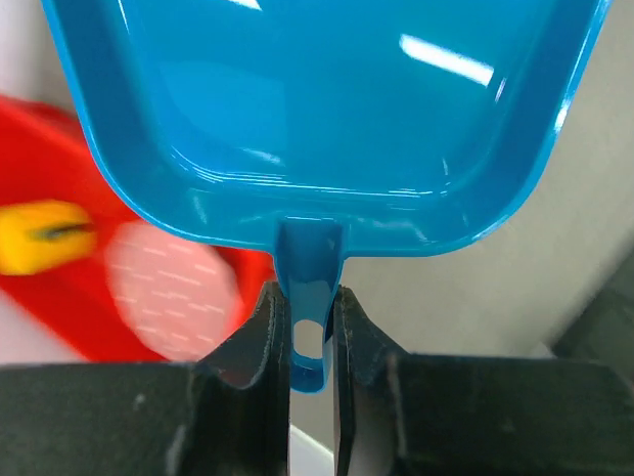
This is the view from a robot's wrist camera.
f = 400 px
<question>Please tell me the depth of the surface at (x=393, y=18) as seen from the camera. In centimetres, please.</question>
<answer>10.1 cm.</answer>
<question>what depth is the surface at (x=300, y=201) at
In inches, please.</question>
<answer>4.9 in.</answer>
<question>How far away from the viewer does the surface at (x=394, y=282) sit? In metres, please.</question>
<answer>0.391 m.</answer>
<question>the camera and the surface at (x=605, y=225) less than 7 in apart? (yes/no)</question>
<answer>No.</answer>
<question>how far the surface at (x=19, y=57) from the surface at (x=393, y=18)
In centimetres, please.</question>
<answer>61.8 cm.</answer>
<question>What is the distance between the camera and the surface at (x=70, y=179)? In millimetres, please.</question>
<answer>547 mm.</answer>
